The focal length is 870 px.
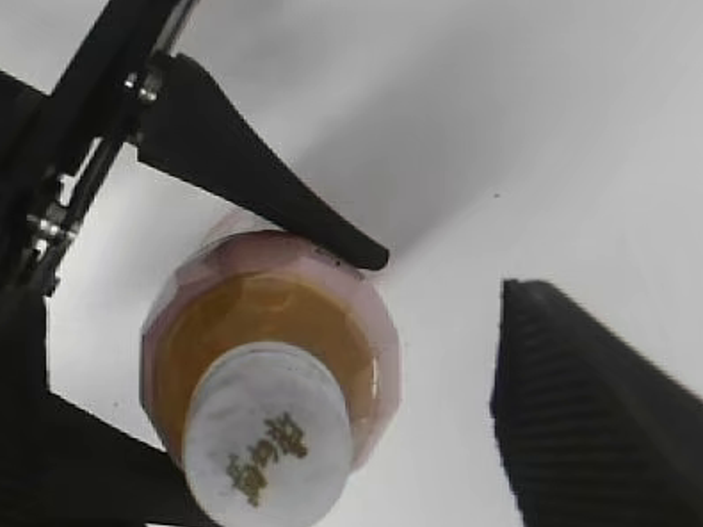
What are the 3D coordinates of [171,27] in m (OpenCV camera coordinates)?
(-0.045, -0.059, 0.214)

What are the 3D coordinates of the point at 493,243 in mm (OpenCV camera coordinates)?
(60, -9, 377)

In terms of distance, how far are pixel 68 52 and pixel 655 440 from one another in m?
0.330

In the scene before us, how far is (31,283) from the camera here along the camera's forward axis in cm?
20.2

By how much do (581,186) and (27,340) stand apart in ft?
0.999

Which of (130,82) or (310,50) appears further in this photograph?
(310,50)

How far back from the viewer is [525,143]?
0.372 metres

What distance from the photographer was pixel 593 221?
37.7 cm

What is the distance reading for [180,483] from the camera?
20.6cm

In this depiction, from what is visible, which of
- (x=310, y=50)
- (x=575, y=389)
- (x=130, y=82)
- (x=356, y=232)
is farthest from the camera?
(x=310, y=50)

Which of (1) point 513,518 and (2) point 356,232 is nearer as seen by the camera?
(2) point 356,232

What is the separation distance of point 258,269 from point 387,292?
0.605 feet

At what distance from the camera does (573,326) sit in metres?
0.106

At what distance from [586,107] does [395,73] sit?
8.1cm

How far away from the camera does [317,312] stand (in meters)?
0.196

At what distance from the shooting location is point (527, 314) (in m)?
0.110

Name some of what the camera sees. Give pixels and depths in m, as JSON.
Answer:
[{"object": "cap", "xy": [264, 445], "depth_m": 0.152}]

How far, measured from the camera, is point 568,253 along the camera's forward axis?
0.379m
